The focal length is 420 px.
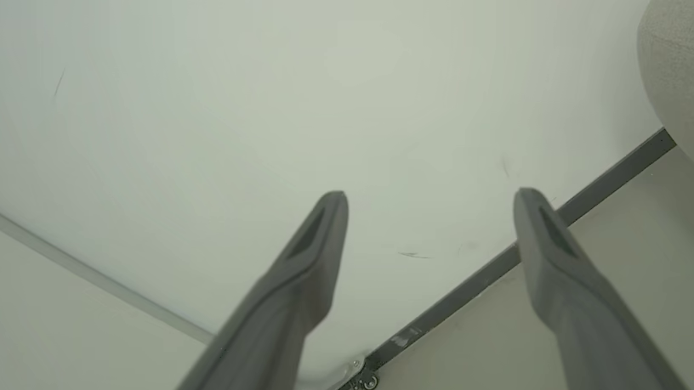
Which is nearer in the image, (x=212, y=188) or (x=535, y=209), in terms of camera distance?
(x=535, y=209)

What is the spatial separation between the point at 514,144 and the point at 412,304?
0.44 metres

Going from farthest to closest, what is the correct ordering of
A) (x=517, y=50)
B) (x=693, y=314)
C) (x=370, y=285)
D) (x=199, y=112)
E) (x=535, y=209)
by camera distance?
(x=370, y=285)
(x=199, y=112)
(x=517, y=50)
(x=693, y=314)
(x=535, y=209)

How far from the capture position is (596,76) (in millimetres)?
667

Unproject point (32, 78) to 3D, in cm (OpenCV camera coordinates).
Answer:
(-54.4, -20.1, 81.8)

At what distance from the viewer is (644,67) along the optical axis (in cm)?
44.2

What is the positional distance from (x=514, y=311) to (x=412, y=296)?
0.780 feet

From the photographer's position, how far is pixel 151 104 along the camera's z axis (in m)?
0.81

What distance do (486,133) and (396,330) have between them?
532 mm

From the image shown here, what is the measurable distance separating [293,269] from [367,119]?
2.248 feet

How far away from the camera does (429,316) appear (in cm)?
96.7

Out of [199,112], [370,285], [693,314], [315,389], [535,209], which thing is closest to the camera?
[535,209]

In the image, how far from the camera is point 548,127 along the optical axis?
2.360 feet

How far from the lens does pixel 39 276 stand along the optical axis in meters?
0.98

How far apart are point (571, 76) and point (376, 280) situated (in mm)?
567

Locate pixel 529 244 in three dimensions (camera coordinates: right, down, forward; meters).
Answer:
(0.044, 0.012, 0.096)

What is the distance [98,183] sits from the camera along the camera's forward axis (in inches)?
35.85

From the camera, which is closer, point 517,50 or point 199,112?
point 517,50

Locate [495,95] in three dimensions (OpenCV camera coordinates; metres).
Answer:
(0.254, -0.171, 0.706)

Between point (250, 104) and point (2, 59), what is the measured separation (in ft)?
1.41

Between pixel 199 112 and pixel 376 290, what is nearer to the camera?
pixel 199 112

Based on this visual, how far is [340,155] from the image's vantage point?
0.80 m

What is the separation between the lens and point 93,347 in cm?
93.6
